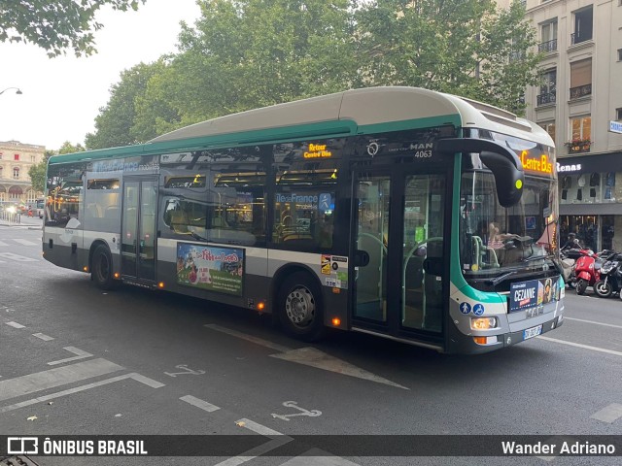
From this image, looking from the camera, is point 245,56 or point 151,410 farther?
point 245,56

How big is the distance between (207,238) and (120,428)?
15.1 ft

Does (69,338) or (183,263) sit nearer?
(69,338)

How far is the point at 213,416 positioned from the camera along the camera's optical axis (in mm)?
4727

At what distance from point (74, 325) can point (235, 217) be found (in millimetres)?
3054

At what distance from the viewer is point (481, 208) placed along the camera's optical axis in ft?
18.6

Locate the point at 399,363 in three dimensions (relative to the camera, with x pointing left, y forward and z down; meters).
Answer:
(-1.10, 6.44, 1.62)

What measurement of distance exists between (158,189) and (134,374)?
4817 mm

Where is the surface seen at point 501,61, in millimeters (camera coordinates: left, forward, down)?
(-8078, 22016, -7256)

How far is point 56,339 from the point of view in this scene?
290 inches

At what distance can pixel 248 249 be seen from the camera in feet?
26.2

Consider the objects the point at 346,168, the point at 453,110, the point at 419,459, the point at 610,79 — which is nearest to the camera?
the point at 419,459

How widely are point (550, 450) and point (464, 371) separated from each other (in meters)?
2.06

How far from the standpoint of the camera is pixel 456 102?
19.0 ft

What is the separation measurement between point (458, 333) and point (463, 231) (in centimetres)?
110

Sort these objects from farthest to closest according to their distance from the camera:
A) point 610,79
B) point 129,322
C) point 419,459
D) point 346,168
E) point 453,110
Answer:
point 610,79, point 129,322, point 346,168, point 453,110, point 419,459

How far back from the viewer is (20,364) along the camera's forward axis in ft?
20.4

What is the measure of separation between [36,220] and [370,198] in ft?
199

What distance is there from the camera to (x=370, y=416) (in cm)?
477

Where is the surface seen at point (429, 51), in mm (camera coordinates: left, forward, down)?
(-4371, 19266, -6710)

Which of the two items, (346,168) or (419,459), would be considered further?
(346,168)

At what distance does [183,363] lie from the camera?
248 inches

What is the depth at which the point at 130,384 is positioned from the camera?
553 cm
